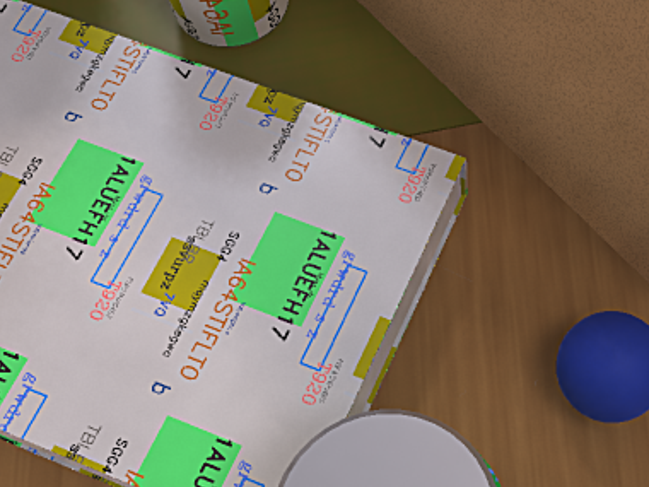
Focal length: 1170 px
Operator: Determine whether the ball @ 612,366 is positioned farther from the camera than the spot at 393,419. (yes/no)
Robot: Yes.
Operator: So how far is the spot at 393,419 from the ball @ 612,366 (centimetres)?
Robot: 11.3cm.
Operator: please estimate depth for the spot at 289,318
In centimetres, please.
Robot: 45.4cm.
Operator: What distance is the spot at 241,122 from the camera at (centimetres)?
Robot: 49.2cm.
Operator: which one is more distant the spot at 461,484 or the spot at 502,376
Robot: The spot at 502,376.
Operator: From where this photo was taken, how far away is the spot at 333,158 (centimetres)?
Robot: 48.0cm.
